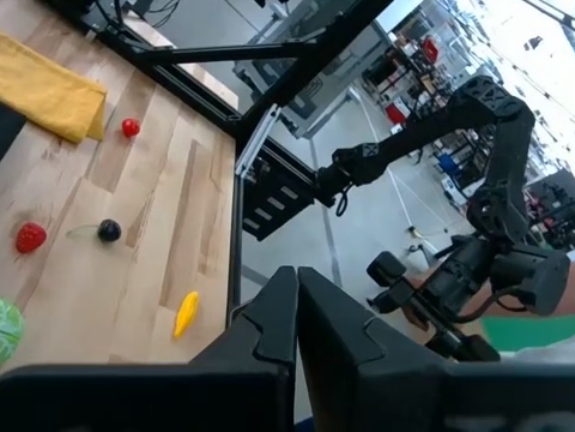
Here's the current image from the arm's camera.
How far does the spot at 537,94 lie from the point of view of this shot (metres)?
4.394m
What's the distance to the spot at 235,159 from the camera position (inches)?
29.9in
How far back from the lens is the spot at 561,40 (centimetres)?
426.0cm
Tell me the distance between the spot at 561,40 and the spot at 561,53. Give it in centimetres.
13.8cm
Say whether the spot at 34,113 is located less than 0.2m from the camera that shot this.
No
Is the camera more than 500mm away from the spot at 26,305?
No
